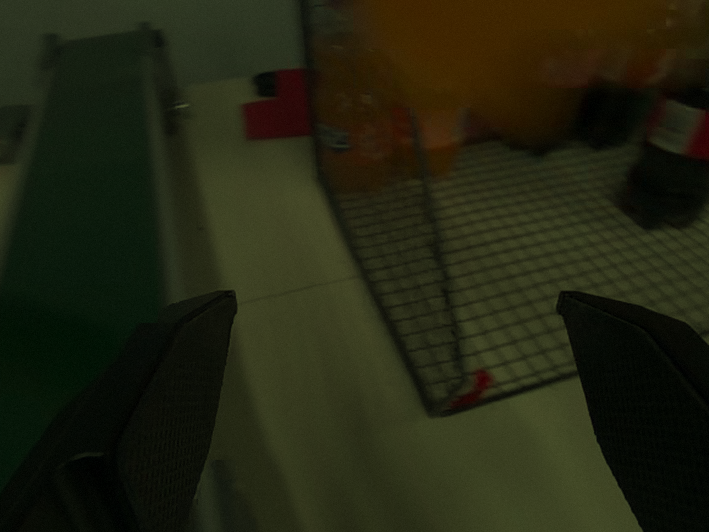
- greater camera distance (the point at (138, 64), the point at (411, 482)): the point at (138, 64)
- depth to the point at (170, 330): 2.9 inches
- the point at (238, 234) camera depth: 15.2 inches
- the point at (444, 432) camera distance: 10.5 inches
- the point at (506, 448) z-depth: 10.2 inches
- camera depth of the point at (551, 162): 17.7 inches
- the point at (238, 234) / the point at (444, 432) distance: 8.7 inches
